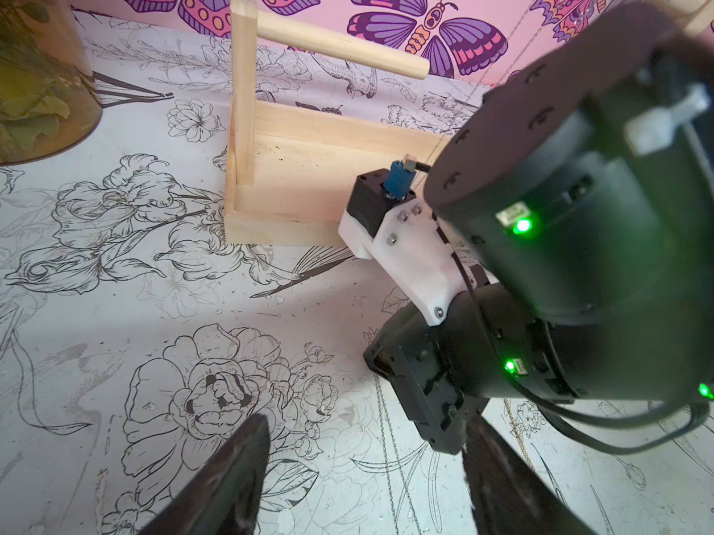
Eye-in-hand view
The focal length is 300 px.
What move in the plane perpendicular to the gripper's axis makes the tool tip face the pale wooden jewelry display stand seen at x=288, y=186 head-on? Tell me briefly.
Answer:
86 mm left and 11 mm up.
How much reach is still needed along the approach axis to get level with the pale wooden jewelry display stand seen at x=288, y=186? Tell me briefly.
Answer:
Looks like 261 mm.
